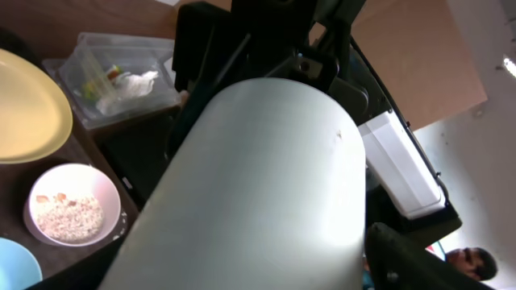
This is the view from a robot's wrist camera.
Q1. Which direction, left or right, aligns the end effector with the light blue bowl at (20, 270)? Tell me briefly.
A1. Hmm, left.

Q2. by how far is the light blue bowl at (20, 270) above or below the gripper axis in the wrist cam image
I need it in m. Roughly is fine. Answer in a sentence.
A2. That's 0.19 m down, gripper frame.

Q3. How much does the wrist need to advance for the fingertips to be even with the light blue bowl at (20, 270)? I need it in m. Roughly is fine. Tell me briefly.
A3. 0.13 m from the fingertips.

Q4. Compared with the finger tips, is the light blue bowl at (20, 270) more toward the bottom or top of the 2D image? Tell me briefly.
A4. The light blue bowl at (20, 270) is closer to the bottom edge than the finger tips.

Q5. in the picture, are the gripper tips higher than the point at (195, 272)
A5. Yes.

